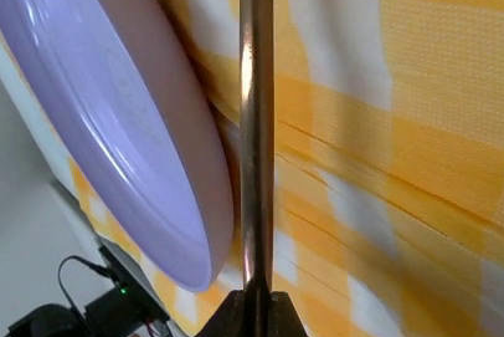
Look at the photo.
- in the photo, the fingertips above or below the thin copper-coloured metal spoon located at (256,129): below
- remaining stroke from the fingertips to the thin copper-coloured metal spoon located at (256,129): 0.6 centimetres
